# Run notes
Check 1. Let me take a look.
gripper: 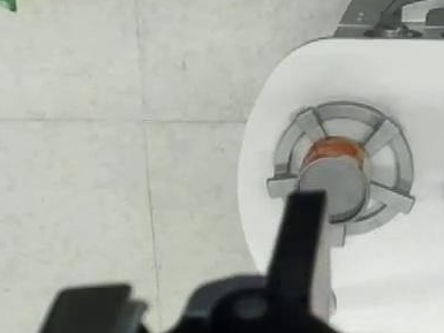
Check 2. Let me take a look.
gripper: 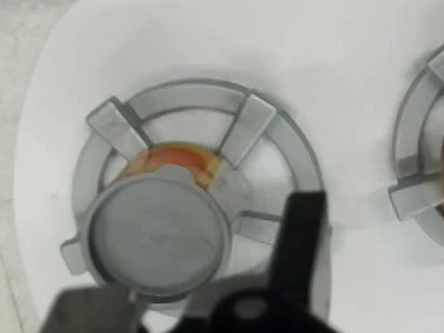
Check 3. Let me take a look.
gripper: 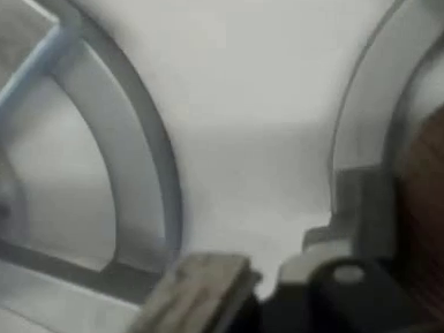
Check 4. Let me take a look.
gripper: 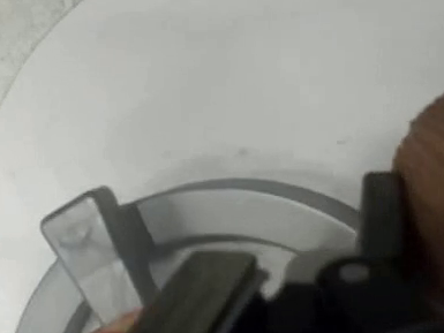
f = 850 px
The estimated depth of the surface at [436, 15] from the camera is 0.21 m.
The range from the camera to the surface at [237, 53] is 0.23 m.
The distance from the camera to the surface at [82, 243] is 0.22 m.
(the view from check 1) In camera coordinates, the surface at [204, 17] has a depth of 1.27 m.
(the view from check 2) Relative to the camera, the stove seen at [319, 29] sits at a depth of 0.44 m.
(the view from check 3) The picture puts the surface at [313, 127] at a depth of 0.22 m.
